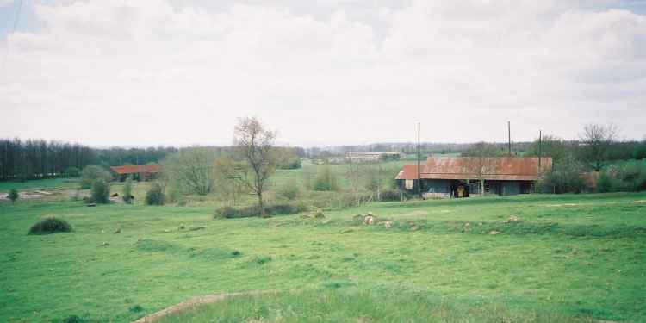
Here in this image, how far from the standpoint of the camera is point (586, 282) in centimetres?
1164

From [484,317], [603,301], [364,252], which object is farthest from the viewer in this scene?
[364,252]

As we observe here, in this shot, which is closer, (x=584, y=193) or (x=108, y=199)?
(x=584, y=193)

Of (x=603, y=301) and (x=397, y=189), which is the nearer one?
(x=603, y=301)

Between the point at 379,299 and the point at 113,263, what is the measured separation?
16.6 metres

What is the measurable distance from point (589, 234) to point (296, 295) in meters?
15.7

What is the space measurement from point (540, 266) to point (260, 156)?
3181 centimetres

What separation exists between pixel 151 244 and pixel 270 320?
19003 mm

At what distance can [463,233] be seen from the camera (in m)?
21.2

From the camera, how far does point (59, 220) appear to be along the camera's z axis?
35.6m

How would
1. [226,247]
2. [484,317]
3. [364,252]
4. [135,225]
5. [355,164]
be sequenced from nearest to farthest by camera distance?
1. [484,317]
2. [364,252]
3. [226,247]
4. [135,225]
5. [355,164]

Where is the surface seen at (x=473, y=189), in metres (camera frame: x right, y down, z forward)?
(22.62, 4.15, 55.28)

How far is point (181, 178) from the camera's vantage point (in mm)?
74188

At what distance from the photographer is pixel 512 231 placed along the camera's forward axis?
66.2ft

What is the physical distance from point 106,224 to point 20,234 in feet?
25.3

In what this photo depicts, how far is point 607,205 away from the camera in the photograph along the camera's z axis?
82.9 ft

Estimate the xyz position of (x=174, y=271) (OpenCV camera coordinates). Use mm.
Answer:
(-6915, 5131, 17094)

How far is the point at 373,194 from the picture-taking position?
52.8 meters

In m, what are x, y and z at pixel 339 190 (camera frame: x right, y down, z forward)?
(3.11, 5.42, 68.00)

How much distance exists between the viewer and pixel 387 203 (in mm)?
43844

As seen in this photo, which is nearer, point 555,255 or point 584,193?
point 555,255

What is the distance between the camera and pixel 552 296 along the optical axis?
1046cm

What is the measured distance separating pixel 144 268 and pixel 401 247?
1304 centimetres
